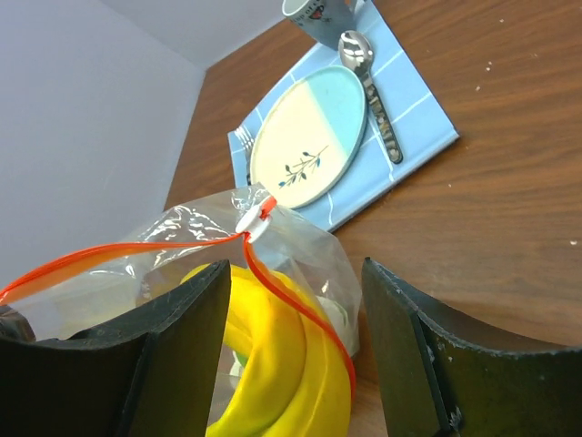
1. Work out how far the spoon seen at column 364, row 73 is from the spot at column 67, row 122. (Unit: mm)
583 mm.
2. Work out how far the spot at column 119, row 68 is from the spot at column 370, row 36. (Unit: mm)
562 mm.
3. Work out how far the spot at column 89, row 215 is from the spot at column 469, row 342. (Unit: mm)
787 mm.
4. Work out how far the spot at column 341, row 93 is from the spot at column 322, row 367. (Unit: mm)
373 mm.
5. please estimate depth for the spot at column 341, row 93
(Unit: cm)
45.4 cm.
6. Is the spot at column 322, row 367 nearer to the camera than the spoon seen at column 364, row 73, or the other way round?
The spot at column 322, row 367.
